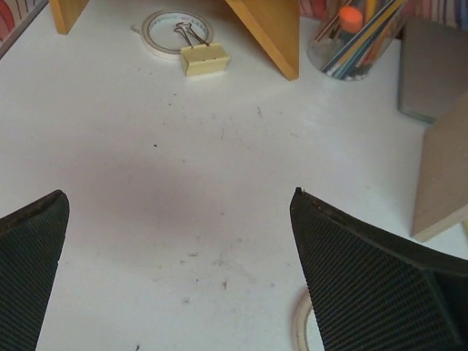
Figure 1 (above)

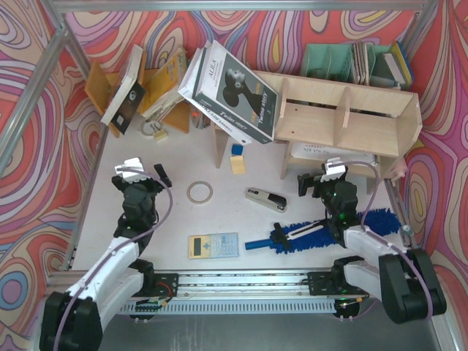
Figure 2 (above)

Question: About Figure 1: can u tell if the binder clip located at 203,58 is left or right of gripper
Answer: Right

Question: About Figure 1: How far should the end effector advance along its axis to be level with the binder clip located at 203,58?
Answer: 26.7 centimetres

